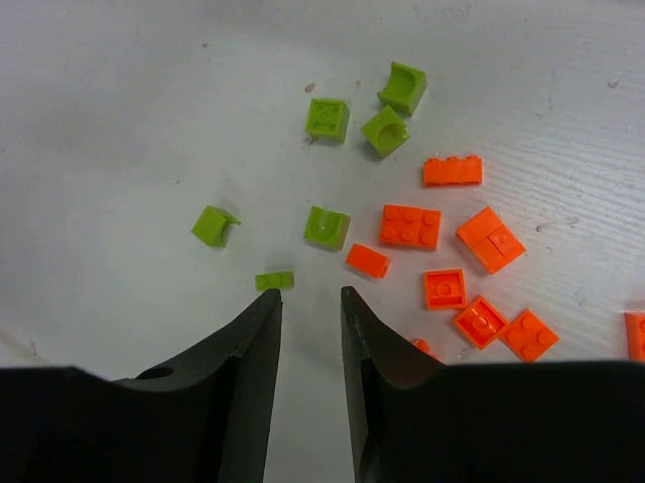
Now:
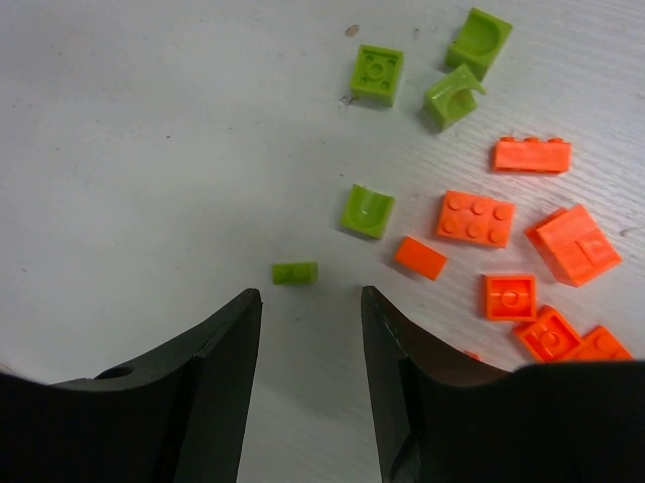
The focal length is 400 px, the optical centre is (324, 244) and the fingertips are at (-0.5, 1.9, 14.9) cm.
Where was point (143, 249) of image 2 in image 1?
[162, 271]
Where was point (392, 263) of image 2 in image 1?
[348, 267]
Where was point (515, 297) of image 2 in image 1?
[448, 288]
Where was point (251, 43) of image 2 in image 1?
[235, 105]
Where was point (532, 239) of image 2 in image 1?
[459, 239]
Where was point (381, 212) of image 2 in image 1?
[335, 227]
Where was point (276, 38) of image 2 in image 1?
[254, 99]
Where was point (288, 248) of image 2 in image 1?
[269, 261]
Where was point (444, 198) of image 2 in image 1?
[383, 211]
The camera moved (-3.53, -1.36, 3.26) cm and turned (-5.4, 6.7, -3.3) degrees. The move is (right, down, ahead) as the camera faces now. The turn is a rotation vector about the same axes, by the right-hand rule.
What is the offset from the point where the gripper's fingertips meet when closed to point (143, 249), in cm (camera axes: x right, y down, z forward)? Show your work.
Match in image 1: (162, 271)
Lens distortion: small
Without the rotation = (162, 271) rotated by (5.4, -6.7, 3.3) degrees = (104, 222)
Disparity in x = 104 - 143 = -39 px
Pixels from centre = 104 - 324 = -220 px
Depth = (focal length * move right - pixels from centre * move ahead) / disparity = (400 * (-3.53) - (-220) * 3.26) / (-39) = (-1412 - (-717.2)) / (-39) = -694.8 / (-39) = 17.8 cm
Right of the camera = (x - centre x) * depth / focal length = (143 - 324) * 17.8 / 400 = -8.1 cm
Down from the camera = (y - centre y) * depth / focal length = (249 - 244) * 17.8 / 400 = 0.2 cm
From the fingertips = (right, down, depth) - fingertips = (-8.1, 0.2, 17.8) - (-0.5, 1.9, 14.9) = (-7.6, -1.7, 2.9) cm
Between the fingers? no
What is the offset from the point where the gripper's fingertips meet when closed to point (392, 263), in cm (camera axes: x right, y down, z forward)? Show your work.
Match in image 1: (348, 267)
Lens distortion: small
Without the rotation = (348, 267) rotated by (5.4, -6.7, 3.3) degrees = (301, 229)
Disparity in x = 301 - 392 = -91 px
Pixels from centre = 301 - 324 = -23 px
Depth = (focal length * move right - pixels from centre * move ahead) / disparity = (400 * (-3.53) - (-23) * 3.26) / (-91) = (-1412 - (-74.98)) / (-91) = -1337.02 / (-91) = 14.7 cm
Right of the camera = (x - centre x) * depth / focal length = (392 - 324) * 14.7 / 400 = 2.5 cm
Down from the camera = (y - centre y) * depth / focal length = (263 - 244) * 14.7 / 400 = 0.7 cm
From the fingertips = (right, down, depth) - fingertips = (2.5, 0.7, 14.7) - (-0.5, 1.9, 14.9) = (3.0, -1.2, -0.2) cm
Between the fingers? maybe
